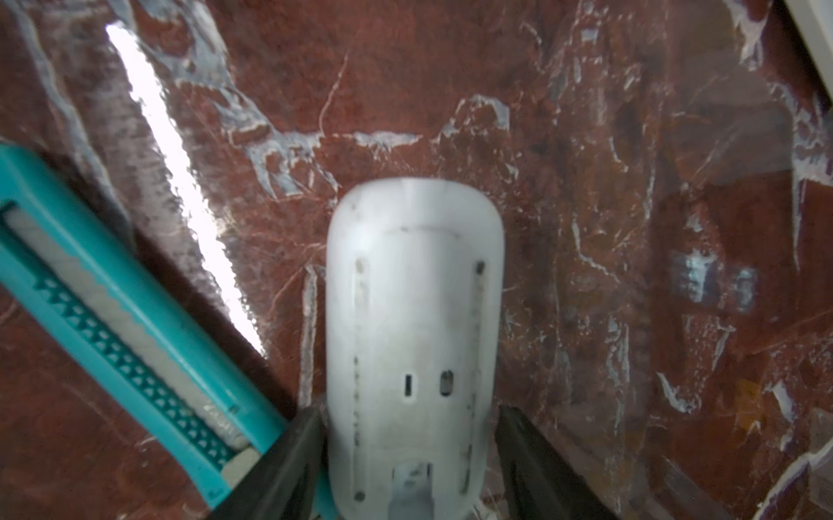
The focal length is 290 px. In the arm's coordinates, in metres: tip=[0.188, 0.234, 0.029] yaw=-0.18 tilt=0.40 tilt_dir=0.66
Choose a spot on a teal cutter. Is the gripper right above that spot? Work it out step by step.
Teal cutter: at (113, 324)
Going straight down, the gripper lands at: (411, 422)
Offset right in the image ≈ -0.083 m
Offset up in the image ≈ 0.034 m
Image right, in the arm's axes = (cos(yaw), sin(yaw)) = (cos(-0.18), sin(-0.18)) = (0.984, -0.179)
Image up, in the arm's axes = (-sin(yaw), cos(yaw)) = (0.179, 0.984)
Move = offset right × image right + offset up × image up = -0.083 × (0.984, -0.179) + 0.034 × (0.179, 0.984) = (-0.076, 0.048) m
Goal = tip + move = (0.188, 0.234) + (-0.076, 0.048) = (0.112, 0.282) m
Length of the move = √((-0.076)² + 0.048²) = 0.090 m
Lined up (within 0.02 m)? 0.090 ≥ 0.02, so no
